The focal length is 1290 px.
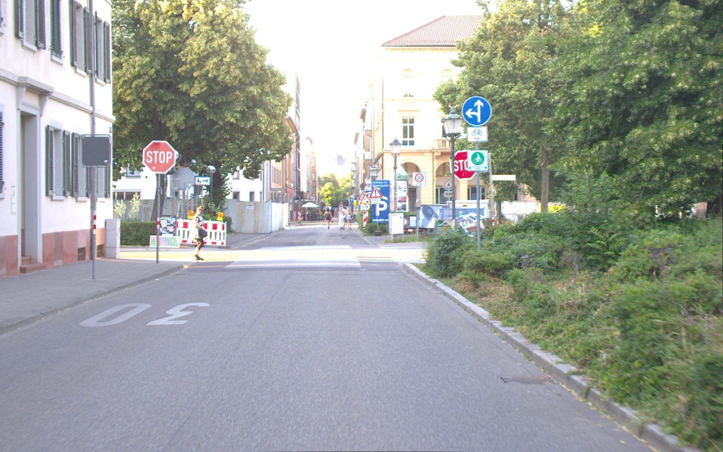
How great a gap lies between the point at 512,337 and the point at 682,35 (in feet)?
37.7

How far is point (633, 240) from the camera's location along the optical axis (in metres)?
21.5

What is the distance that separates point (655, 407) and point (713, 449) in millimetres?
1593

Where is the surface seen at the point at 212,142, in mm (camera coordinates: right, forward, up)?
(-6222, 54737, 3335)

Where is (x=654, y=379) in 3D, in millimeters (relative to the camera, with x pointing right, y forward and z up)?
(2161, 9431, -1148)

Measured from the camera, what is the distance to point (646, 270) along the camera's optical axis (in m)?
19.1

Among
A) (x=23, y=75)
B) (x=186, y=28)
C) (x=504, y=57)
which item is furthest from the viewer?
(x=504, y=57)

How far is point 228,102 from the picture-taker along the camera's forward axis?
175ft

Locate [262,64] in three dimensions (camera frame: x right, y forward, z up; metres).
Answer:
(-3.97, 52.83, 6.39)

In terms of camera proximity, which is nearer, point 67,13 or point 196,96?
point 67,13

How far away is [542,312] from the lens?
15102 millimetres

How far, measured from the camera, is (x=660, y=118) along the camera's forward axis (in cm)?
2560

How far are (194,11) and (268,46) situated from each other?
3.29 m

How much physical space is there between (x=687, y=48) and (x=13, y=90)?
531 inches

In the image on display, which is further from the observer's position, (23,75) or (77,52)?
(77,52)

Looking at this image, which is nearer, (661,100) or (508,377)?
(508,377)

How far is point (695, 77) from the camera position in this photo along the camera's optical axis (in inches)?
963

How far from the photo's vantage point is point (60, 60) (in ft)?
99.7

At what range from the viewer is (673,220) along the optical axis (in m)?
24.4

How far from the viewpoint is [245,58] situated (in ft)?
170

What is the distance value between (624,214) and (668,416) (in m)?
13.3

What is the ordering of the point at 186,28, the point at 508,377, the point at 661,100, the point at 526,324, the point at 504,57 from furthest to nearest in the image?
the point at 504,57 → the point at 186,28 → the point at 661,100 → the point at 526,324 → the point at 508,377

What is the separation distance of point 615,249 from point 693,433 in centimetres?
1369
